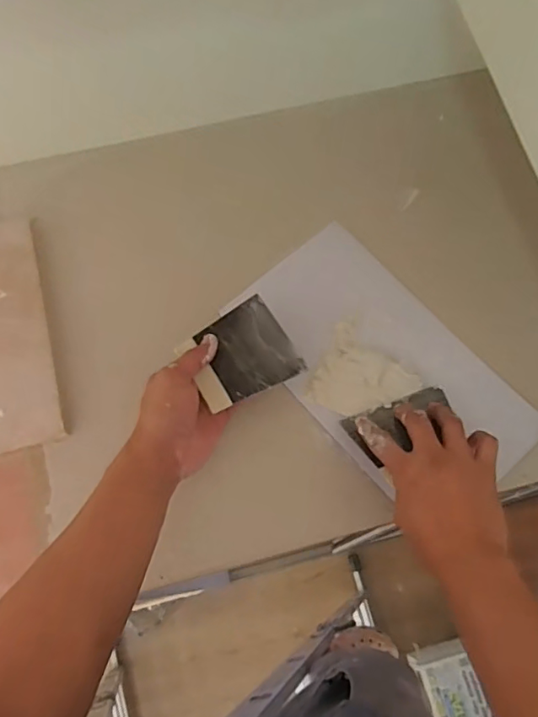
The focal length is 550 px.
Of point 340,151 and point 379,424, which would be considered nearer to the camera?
point 379,424

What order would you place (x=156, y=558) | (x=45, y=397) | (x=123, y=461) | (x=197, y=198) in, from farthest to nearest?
(x=197, y=198) → (x=45, y=397) → (x=156, y=558) → (x=123, y=461)

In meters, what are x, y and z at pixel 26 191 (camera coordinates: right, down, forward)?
(-0.277, -0.184, 0.663)

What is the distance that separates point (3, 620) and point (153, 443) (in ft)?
0.55

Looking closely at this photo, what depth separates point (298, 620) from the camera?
2556 millimetres

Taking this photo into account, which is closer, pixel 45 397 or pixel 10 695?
pixel 10 695

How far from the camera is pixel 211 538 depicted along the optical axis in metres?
0.54

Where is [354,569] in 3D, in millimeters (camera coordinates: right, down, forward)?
(408, 1025, 2492)

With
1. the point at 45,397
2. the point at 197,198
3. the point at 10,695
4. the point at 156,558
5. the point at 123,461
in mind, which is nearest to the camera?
the point at 10,695

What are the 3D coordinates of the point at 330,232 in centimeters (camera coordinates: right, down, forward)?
(7.1, -13.8, 64.4)

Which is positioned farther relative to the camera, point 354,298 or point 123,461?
point 354,298

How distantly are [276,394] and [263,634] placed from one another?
2438 millimetres

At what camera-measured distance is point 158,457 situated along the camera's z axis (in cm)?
45.5

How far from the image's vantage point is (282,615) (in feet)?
8.47

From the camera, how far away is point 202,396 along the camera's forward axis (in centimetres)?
51.4

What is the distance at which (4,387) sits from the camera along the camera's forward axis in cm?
56.8

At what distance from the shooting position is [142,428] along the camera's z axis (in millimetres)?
470

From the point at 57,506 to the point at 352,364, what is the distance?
334 millimetres

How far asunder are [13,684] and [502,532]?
1.211 feet

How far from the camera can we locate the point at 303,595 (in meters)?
2.53

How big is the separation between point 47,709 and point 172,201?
61.0cm

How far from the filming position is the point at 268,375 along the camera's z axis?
0.53 m

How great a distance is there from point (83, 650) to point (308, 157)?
2.226 ft
